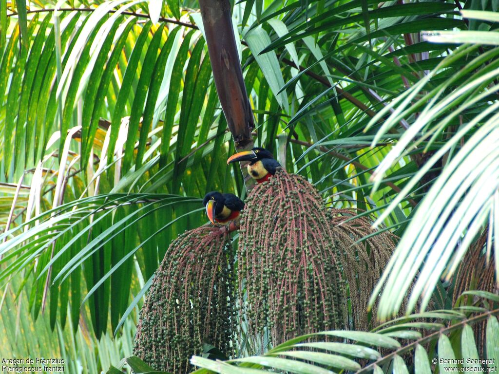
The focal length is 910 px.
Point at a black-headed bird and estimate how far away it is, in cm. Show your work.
Position in the image: (257, 163)
Endpoints: (232, 154), (276, 170)
Size in the image = √((276 - 232)² + (170 - 154)²) = 47 px
Real size ≈ 19.8 cm
Depth = focal length × real size / size in the image = 910 × 19.8 / 47 = 383.4 cm
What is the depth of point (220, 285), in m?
3.22
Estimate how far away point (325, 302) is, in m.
2.79
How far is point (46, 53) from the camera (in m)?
3.83
